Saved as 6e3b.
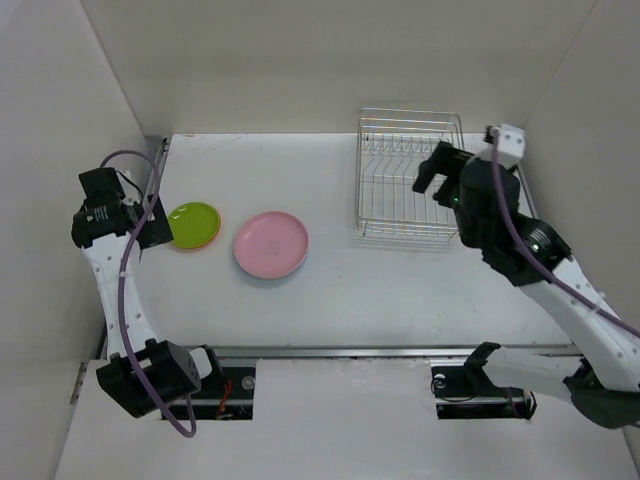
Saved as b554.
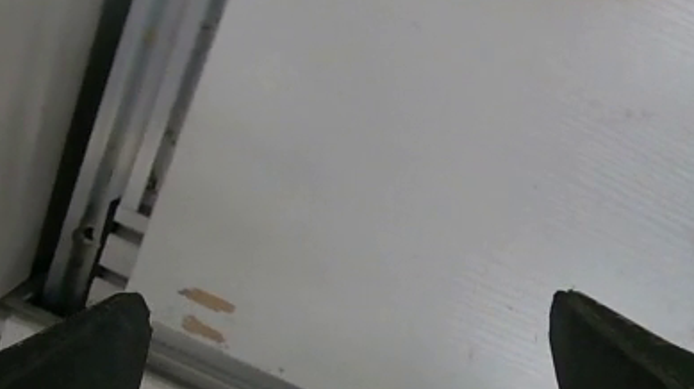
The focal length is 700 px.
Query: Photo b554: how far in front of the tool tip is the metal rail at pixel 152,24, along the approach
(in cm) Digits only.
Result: 25.1
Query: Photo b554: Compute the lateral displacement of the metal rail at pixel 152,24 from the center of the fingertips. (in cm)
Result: left 11.5
